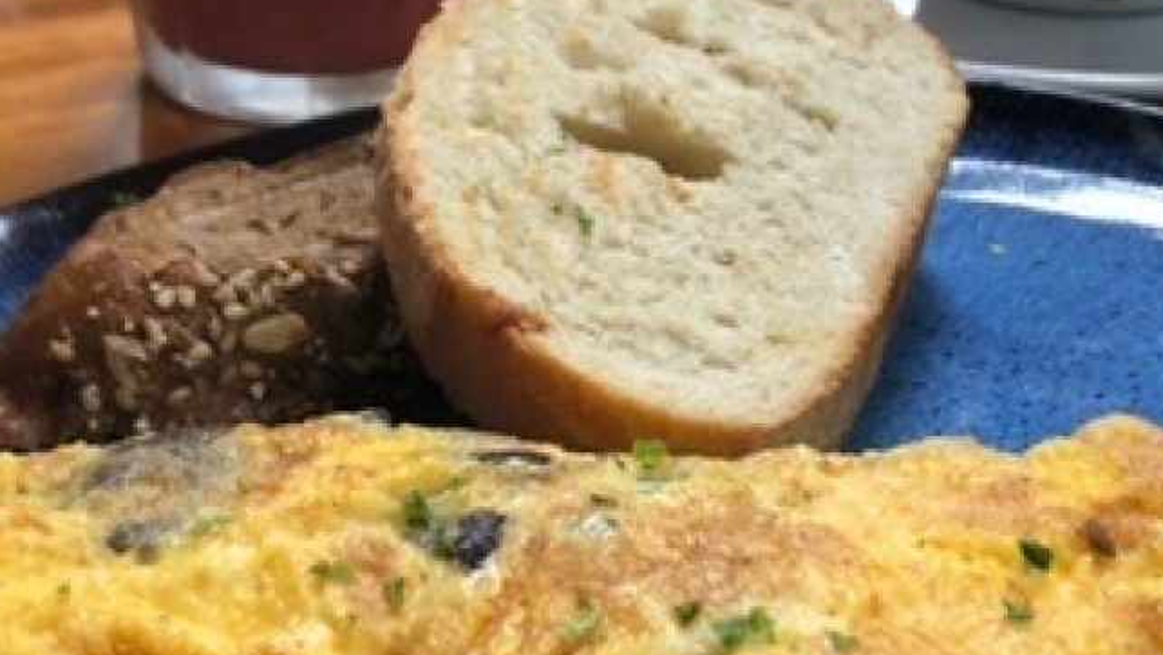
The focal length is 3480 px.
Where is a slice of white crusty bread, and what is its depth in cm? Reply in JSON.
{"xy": [664, 194], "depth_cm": 46.3}
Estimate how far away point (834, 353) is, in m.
0.434
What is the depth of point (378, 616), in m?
0.373
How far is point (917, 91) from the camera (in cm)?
47.8
